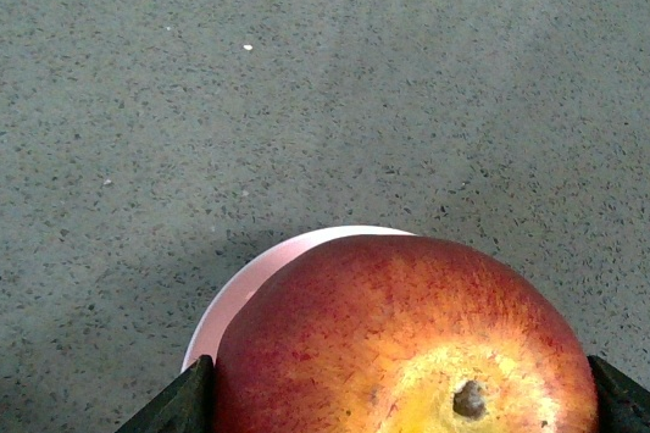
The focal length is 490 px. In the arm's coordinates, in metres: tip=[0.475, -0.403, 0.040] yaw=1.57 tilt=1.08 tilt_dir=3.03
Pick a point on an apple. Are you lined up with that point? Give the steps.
Apple: pixel (406, 400)
Spot straight below the gripper: (390, 375)
Gap right in the picture ≈ -0.005 m (measured parallel to the ground, though from here the point appears right of the landing spot)
Gap up in the picture ≈ -0.012 m
Picture right, in the arm's axes = (cos(yaw), sin(yaw)) = (cos(1.57), sin(1.57)) = (0.001, 1.000)
Picture up, in the arm's axes = (-sin(yaw), cos(yaw)) = (-1.000, 0.001)
Move = gap right · picture right + gap up · picture up = -0.005 · (0.001, 1.000) + (-0.012) · (-1.000, 0.001) = (0.012, -0.005) m
Goal = tip + move = (0.475, -0.403) + (0.012, -0.005) = (0.487, -0.408) m
Distance to move = √(0.012² + (-0.005)²) = 0.013 m
Lined up (within 0.02 m)? 0.013 < 0.02, so yes
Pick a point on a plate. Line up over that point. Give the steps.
Plate: pixel (239, 281)
Spot straight below the gripper: (390, 375)
Gap right in the picture ≈ -0.035 m
Gap up in the picture ≈ 0.043 m
Picture right, in the arm's axes = (cos(yaw), sin(yaw)) = (cos(1.57), sin(1.57)) = (0.001, 1.000)
Picture up, in the arm's axes = (-sin(yaw), cos(yaw)) = (-1.000, 0.001)
Move = gap right · picture right + gap up · picture up = -0.035 · (0.001, 1.000) + 0.043 · (-1.000, 0.001) = (-0.043, -0.035) m
Goal = tip + move = (0.475, -0.403) + (-0.043, -0.035) = (0.432, -0.438) m
Distance to move = √((-0.043)² + (-0.035)²) = 0.055 m
Lined up before the move (within 0.02 m)? 0.055 ≥ 0.02, so no
